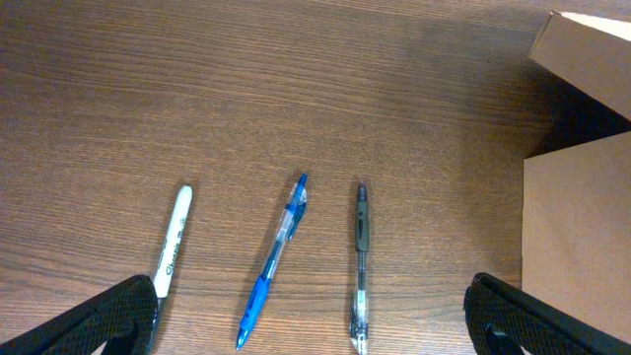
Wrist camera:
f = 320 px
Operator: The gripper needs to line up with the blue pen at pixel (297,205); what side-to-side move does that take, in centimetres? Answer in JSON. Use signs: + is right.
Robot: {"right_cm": -1.5}
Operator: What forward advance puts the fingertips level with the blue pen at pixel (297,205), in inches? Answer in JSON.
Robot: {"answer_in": 6.1}
